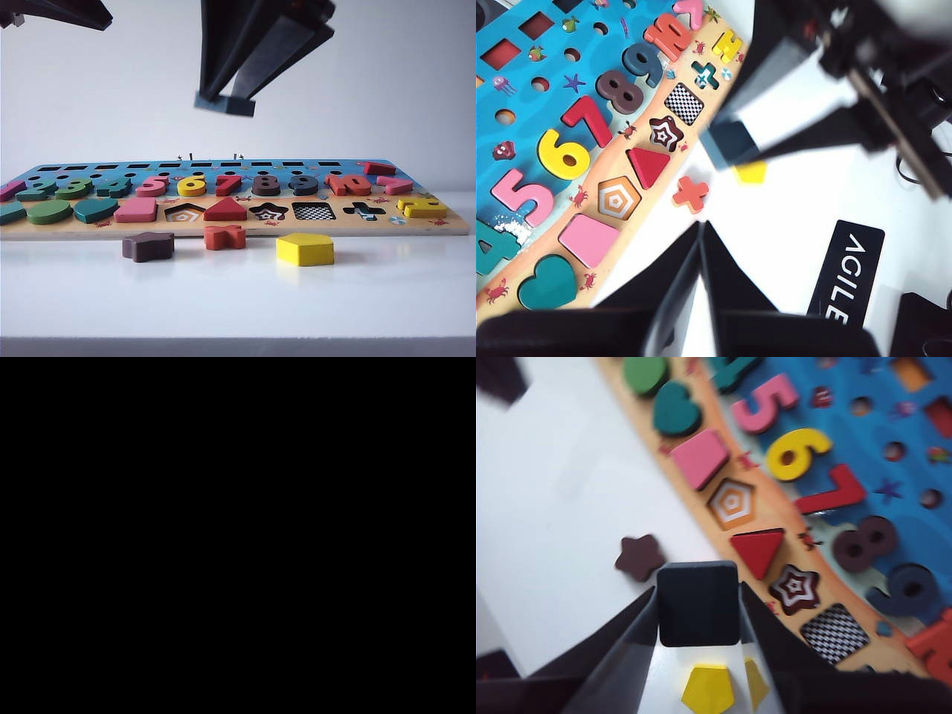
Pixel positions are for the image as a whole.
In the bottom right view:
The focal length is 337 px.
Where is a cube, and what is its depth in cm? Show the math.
Pixel: (698, 603)
Opposite edges: (696, 562), (700, 645)
Apparent span = sqrt((700 - 696)^2 + (645 - 562)^2) = 83 px
Physical span ≈ 2.9 cm
Distance = focal length * physical span / apparent span = 337 * 2.9 / 83 = 11.8 cm
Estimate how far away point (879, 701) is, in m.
0.041
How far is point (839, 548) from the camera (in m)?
0.226
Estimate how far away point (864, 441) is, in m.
0.225
